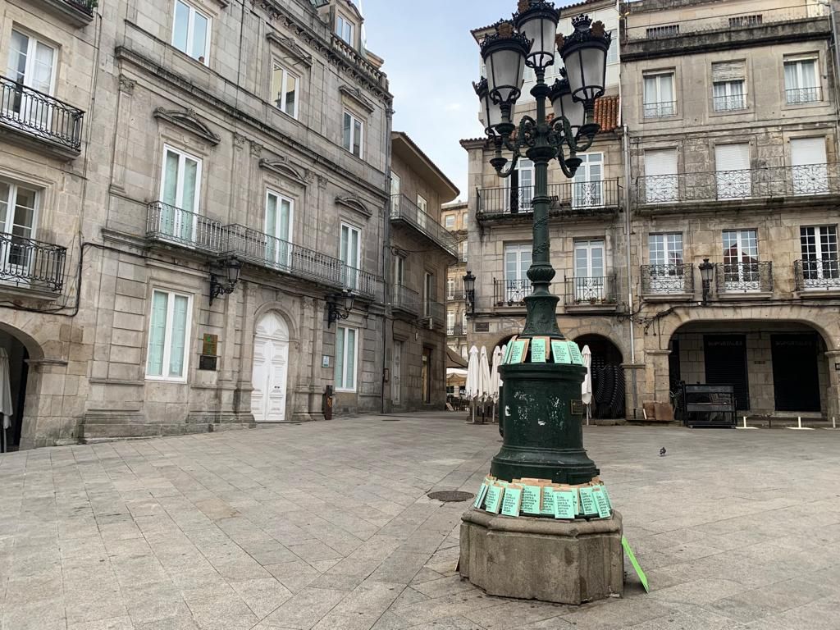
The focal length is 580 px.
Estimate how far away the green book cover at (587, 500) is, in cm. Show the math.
Opposite edges: (586, 487), (590, 517)
True span ≈ 19.6 cm
Apparent span = sqrt((590 - 586)^2 + (517 - 487)^2) = 30 px
Distance from the camera = focal length * true span / apparent span = 580 * 19.6 / 30 = 378.9 cm
